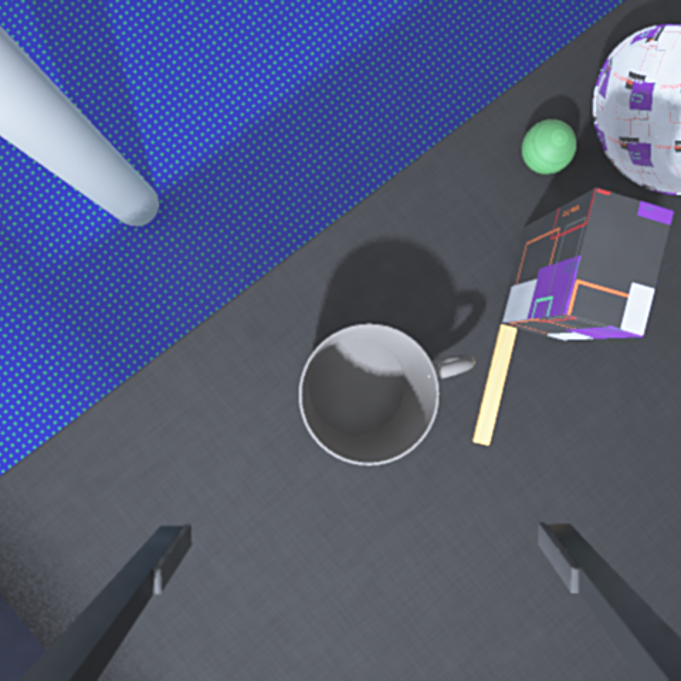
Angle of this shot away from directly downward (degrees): 4
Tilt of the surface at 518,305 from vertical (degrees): 0
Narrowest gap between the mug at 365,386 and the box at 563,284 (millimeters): 49
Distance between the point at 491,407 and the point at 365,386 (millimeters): 111
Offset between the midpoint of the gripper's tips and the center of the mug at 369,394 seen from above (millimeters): 36
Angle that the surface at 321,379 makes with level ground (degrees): 0
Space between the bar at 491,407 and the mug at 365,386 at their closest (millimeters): 46
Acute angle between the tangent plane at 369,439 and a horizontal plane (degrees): 83
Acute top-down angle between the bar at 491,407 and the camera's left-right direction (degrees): 76
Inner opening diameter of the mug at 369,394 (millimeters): 93
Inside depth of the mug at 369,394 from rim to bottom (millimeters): 89
